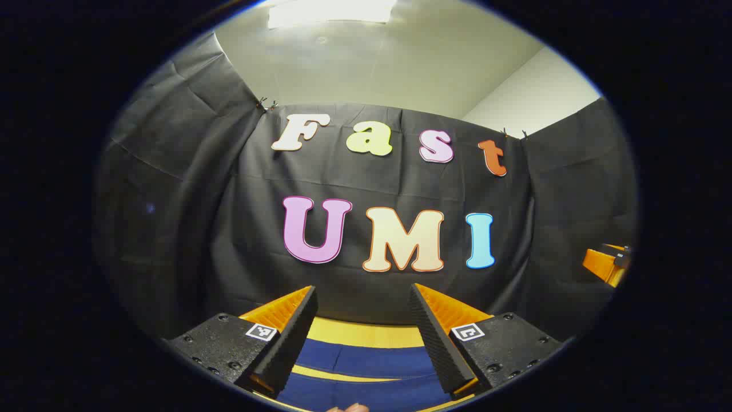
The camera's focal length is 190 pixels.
<question>Depth check: is the table located at (366, 333) in front of the spot at (294, 268) from the camera's point of view?</question>
<answer>Yes.</answer>
<question>Guess how far the spot at (388, 282) is from the lens.</question>
<answer>73.3 cm.</answer>
<question>The spot at (294, 268) and the table located at (366, 333): distance?</question>
<answer>45.3 cm.</answer>
<question>What's the distance to the spot at (457, 213) from the camera position?</question>
<answer>75.9 cm.</answer>
<question>How far back from the lens is the spot at (221, 193)?</question>
<answer>76.0 cm.</answer>
<question>distance camera the spot at (354, 203)</question>
<answer>76.8 cm.</answer>
